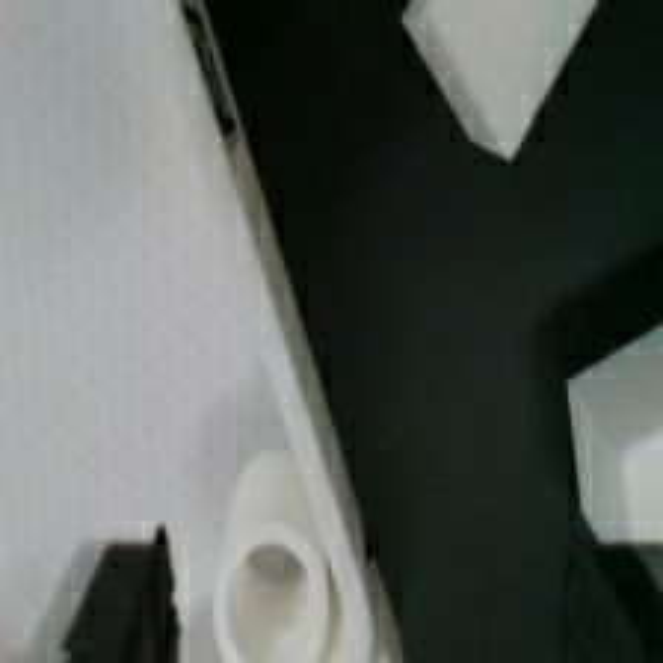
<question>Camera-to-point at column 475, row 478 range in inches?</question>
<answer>6.5 inches</answer>
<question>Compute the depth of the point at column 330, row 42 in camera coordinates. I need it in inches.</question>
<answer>5.4 inches</answer>
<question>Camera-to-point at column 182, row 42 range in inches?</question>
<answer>4.3 inches</answer>
